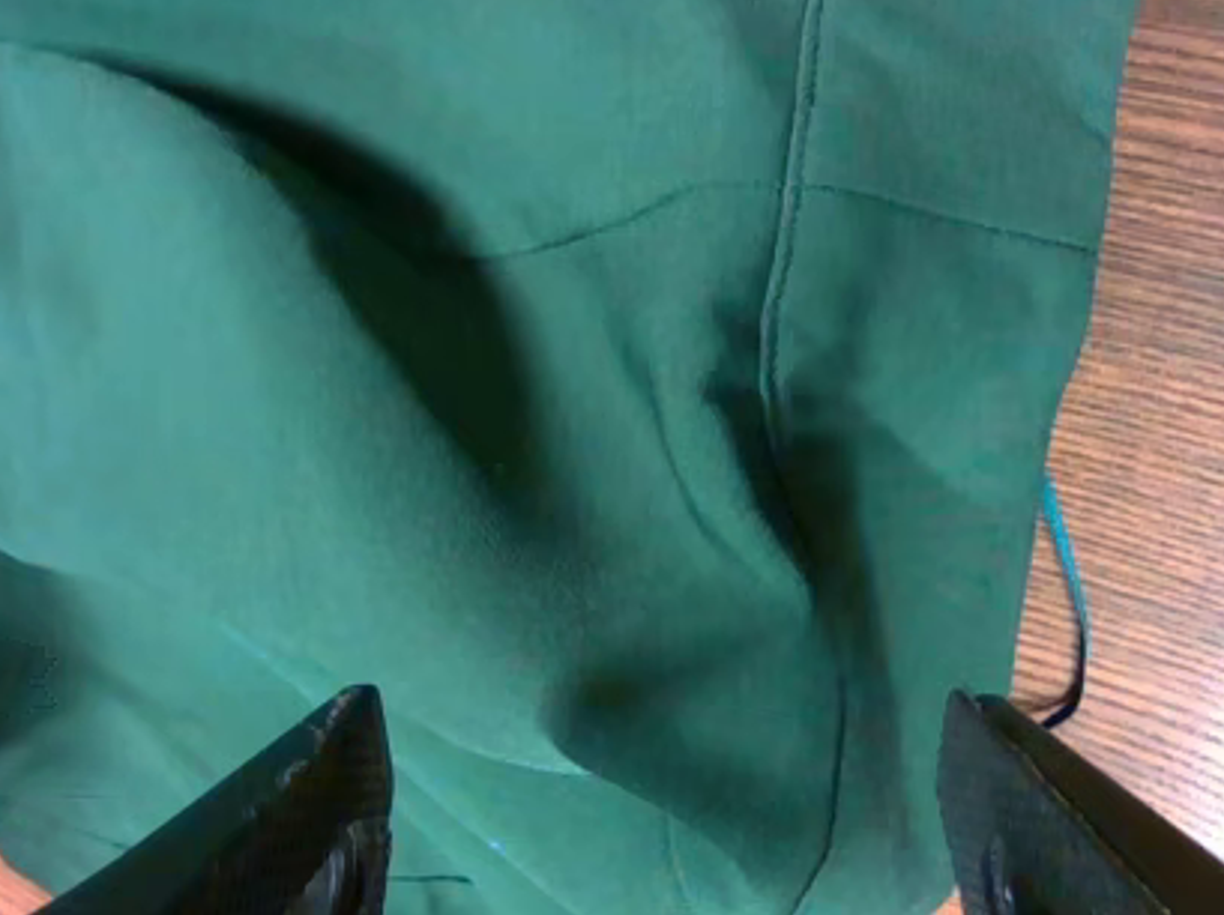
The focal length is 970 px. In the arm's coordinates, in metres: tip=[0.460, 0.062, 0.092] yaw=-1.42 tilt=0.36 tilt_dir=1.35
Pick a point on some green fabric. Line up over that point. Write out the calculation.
Green fabric: at (420, 228)
Spot straight below the gripper: (856, 433)
Error right in the image ~ -0.093 m
Error up in the image ~ 0.031 m
Image right, in the arm's axes = (cos(yaw), sin(yaw)) = (cos(-1.42), sin(-1.42)) = (0.150, -0.989)
Image up, in the arm's axes = (-sin(yaw), cos(yaw)) = (0.989, 0.150)
Move = error right * image right + error up * image up = -0.093 * (0.150, -0.989) + 0.031 * (0.989, 0.150) = (0.017, 0.097) m
New position = tip + move = (0.460, 0.062) + (0.017, 0.097) = (0.477, 0.159) m
Length of the move = sqrt(0.017**2 + 0.097**2) = 0.098 m
Already lined up (within 0.02 m)? 0.098 >= 0.02, so no
